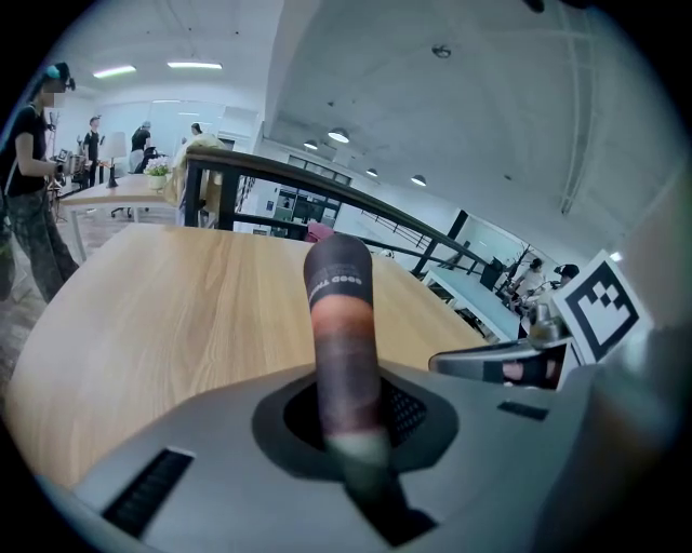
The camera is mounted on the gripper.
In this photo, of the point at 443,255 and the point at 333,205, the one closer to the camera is the point at 443,255.
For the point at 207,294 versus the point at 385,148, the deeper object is the point at 385,148.
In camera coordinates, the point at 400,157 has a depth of 14 feet.
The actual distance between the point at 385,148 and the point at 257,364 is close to 20 feet.
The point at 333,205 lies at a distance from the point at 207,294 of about 24 feet.
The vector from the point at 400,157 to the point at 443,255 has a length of 11 feet.
